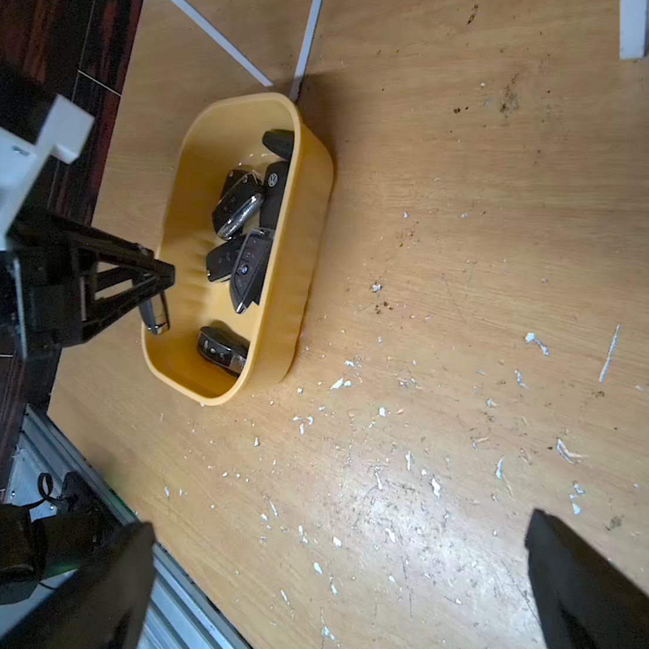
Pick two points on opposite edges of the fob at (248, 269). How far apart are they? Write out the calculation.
True span ≈ 7.7 cm
Edges: (239, 313), (258, 228)
Span in pixels = √((258 - 239)² + (313 - 228)²) = 87 px
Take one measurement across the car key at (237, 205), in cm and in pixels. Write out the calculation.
True span ≈ 6.8 cm
Edges: (224, 239), (251, 172)
Span in pixels = √((251 - 224)² + (239 - 172)²) = 72 px
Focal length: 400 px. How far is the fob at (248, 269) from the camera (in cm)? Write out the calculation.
Depth = focal length · true span / span in pixels = 400 · 7.7 / 87 = 35.4 cm
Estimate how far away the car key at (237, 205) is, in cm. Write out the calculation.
Depth = focal length · true span / span in pixels = 400 · 6.8 / 72 = 37.8 cm
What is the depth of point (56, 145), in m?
0.222
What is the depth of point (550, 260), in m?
0.248
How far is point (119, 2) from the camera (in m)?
0.674
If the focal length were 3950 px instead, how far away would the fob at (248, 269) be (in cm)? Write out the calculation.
Depth = focal length · true span / span in pixels = 3950 · 7.7 / 87 = 349.6 cm
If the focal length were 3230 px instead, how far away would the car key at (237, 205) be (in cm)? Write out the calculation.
Depth = focal length · true span / span in pixels = 3230 · 6.8 / 72 = 305.1 cm
